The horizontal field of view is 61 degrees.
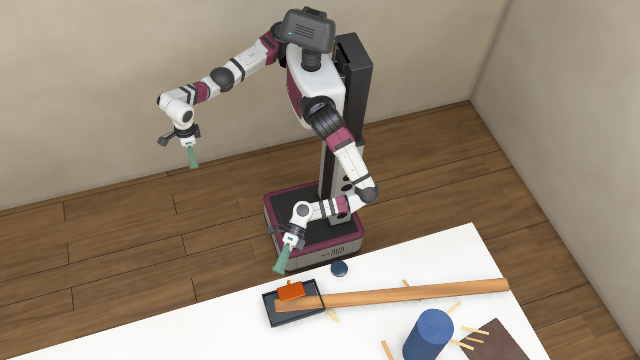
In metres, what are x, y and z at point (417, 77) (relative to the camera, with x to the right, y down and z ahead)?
(0.568, -0.597, 3.173)

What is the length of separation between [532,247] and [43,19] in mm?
2563

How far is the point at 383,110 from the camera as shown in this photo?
332.2 centimetres

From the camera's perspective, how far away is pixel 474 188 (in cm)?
313.6

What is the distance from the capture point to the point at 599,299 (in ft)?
9.131

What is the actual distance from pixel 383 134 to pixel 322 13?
5.640 ft

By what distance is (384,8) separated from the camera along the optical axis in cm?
265.4

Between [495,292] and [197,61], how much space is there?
1638 millimetres

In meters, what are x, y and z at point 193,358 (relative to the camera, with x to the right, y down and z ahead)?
(-0.416, 0.587, 1.790)

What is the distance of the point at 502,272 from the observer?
2842mm

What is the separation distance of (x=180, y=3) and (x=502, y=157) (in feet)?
6.726

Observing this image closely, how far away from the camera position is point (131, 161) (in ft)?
9.627

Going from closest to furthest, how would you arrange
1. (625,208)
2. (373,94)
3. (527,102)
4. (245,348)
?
(245,348) → (625,208) → (527,102) → (373,94)

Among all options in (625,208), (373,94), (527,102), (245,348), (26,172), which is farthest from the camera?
(373,94)

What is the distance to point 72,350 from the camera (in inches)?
70.27

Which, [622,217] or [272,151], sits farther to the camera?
[272,151]

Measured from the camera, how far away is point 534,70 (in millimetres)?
2845

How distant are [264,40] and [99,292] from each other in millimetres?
1557

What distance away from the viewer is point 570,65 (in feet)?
8.482

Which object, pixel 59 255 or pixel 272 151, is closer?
pixel 59 255

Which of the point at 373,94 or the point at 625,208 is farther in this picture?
the point at 373,94

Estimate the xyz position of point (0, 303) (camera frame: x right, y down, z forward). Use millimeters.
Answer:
(-1535, 593, 2616)

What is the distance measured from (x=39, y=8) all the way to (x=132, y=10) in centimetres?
33.7
